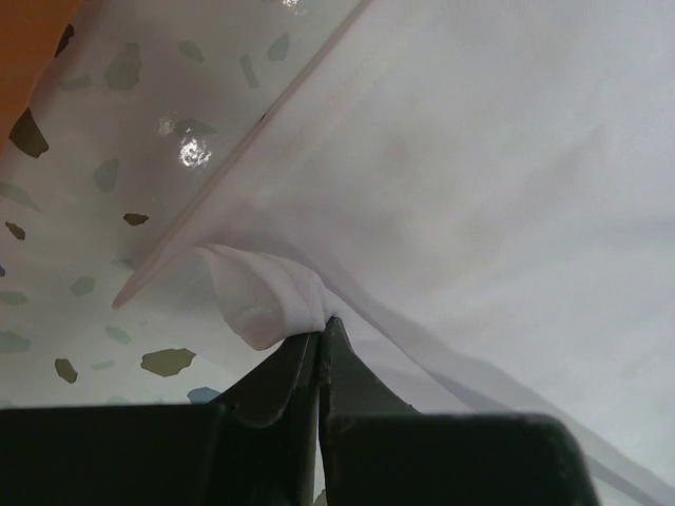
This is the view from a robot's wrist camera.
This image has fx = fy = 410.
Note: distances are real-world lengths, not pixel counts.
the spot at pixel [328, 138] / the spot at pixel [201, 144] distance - 46 mm
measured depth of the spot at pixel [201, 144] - 147 mm
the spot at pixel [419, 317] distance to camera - 185 mm
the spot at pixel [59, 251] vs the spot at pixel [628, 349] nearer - the spot at pixel [59, 251]
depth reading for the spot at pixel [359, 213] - 163 mm
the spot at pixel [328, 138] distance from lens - 150 mm
